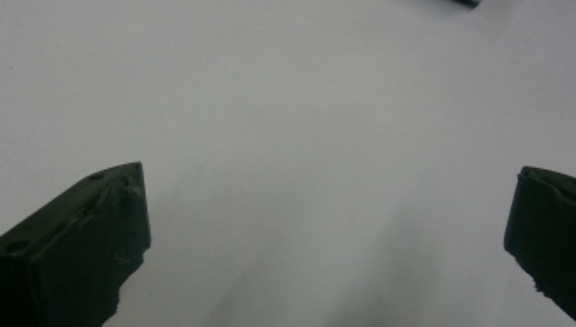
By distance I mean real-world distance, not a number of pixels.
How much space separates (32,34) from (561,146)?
282 millimetres

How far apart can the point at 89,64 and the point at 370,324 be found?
180mm

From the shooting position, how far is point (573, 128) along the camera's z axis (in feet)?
0.607

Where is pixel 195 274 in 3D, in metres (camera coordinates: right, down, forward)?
(-0.034, 0.040, 0.131)

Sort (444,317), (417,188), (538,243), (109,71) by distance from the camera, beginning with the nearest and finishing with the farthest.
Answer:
(538,243) → (444,317) → (417,188) → (109,71)

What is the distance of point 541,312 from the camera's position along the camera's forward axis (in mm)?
131

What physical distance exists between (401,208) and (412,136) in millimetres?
41

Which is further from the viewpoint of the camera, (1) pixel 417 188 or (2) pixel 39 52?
(2) pixel 39 52

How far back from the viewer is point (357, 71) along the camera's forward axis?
0.198 metres

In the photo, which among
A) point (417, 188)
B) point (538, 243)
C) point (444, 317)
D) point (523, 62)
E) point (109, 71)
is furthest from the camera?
point (523, 62)

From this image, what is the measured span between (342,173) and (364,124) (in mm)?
31

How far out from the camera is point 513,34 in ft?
0.749

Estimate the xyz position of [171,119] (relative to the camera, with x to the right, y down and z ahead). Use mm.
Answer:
(-54, -20, 171)

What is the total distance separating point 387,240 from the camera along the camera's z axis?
14.3 centimetres

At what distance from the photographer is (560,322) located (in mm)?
129

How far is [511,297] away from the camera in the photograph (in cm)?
13.3

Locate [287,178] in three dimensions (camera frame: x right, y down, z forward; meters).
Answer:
(0.000, 0.006, 0.157)

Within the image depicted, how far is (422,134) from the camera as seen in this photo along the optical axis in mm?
176

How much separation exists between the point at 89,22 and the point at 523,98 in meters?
0.245

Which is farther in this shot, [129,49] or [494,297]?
[129,49]

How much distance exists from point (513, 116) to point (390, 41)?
7.9cm

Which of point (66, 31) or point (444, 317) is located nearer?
point (444, 317)

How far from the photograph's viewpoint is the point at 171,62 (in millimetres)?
192
